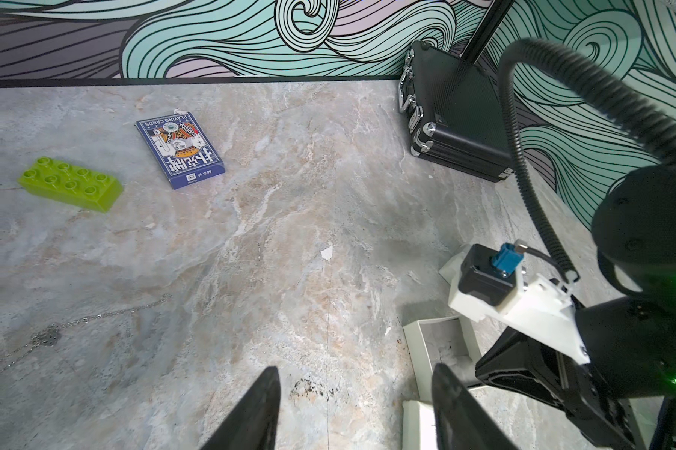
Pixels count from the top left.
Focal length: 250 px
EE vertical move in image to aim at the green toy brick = up
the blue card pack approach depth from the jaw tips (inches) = 9.4
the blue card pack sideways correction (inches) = 7.8 left
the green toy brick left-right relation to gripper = left
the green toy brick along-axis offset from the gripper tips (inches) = 6.9
